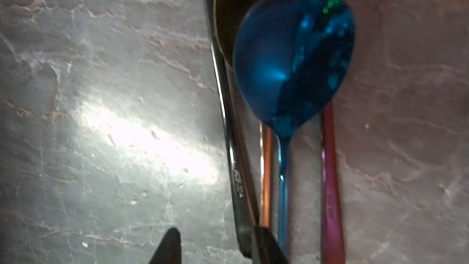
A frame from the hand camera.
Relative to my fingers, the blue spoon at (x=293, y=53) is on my right.
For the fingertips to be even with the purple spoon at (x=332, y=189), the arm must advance 29 millimeters.
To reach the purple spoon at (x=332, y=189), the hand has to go right.
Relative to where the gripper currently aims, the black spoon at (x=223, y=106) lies 2 millimeters to the right and 30 millimeters up.
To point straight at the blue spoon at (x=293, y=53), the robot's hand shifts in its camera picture up.
